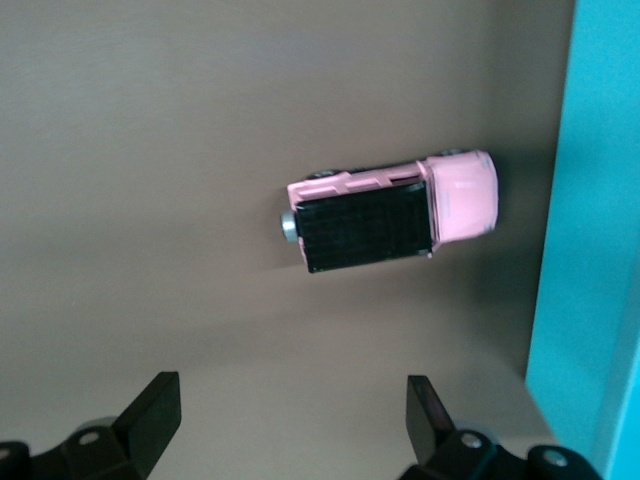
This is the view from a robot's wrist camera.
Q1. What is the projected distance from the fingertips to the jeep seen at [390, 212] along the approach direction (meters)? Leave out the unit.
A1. 0.042

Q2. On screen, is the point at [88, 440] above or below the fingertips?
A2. below

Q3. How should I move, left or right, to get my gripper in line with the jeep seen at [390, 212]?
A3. right

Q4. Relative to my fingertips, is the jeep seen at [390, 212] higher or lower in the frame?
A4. higher

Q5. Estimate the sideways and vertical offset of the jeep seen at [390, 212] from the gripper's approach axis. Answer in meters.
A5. 0.046 to the right; 0.070 up

